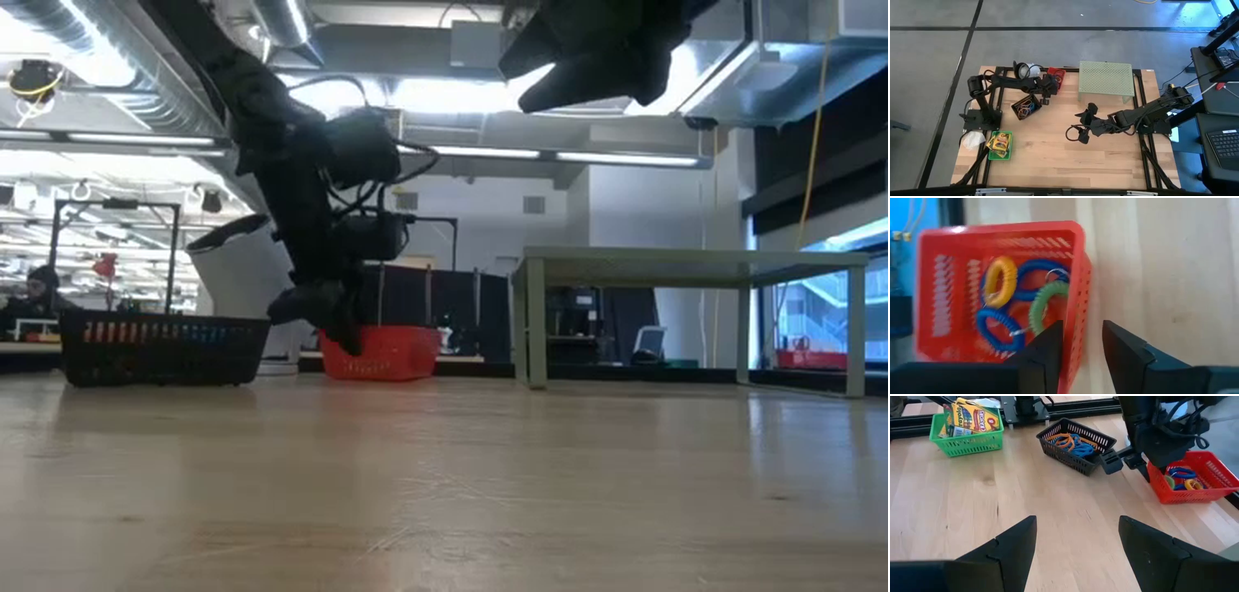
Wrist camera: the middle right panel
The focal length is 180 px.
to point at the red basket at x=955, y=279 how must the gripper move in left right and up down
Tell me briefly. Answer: 12.0 centimetres left and 1.3 centimetres up.
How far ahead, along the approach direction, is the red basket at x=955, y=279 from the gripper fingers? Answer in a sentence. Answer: It's 7.1 centimetres.
